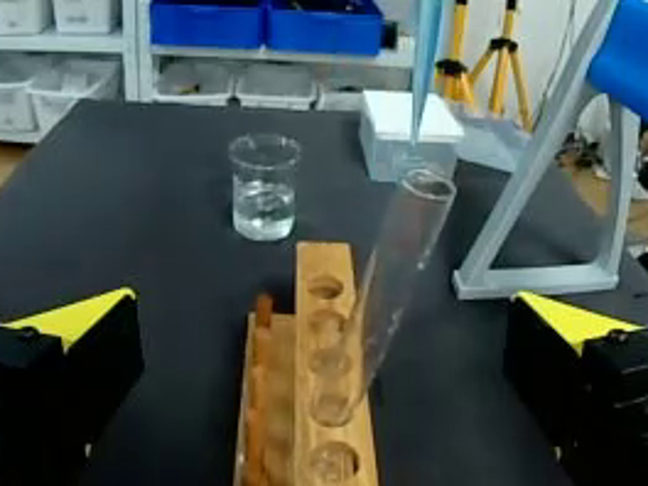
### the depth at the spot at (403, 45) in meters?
1.9

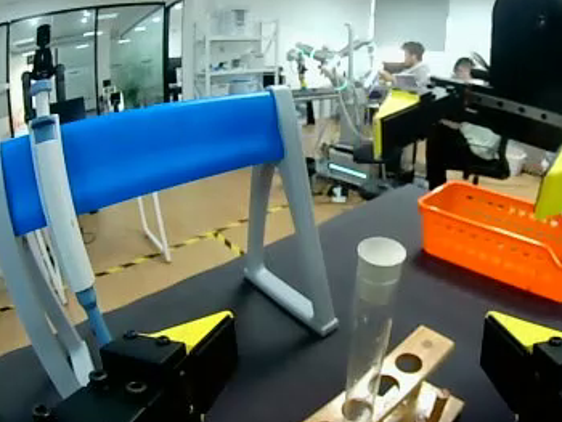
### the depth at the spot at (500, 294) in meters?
0.4

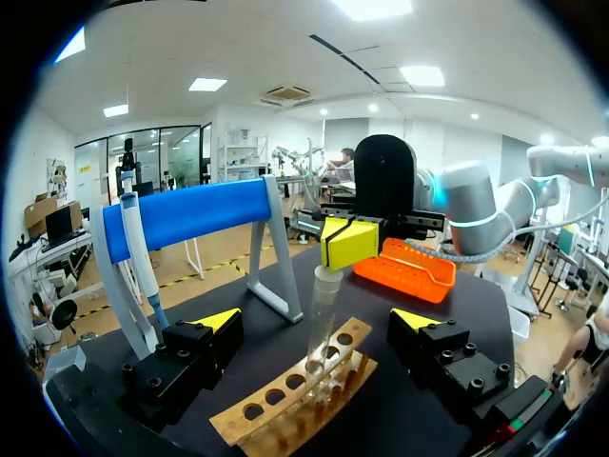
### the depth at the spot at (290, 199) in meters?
5.3

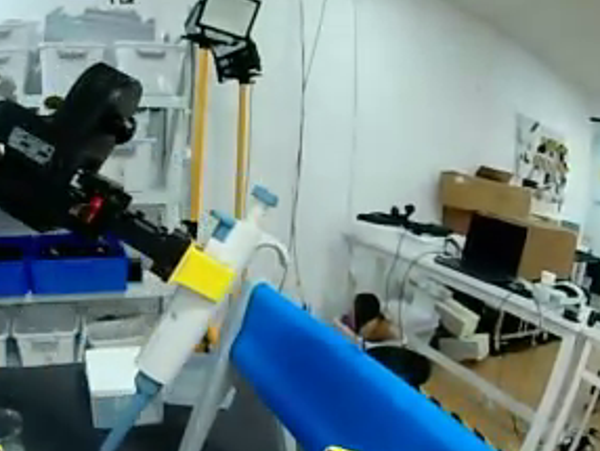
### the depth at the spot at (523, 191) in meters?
3.5

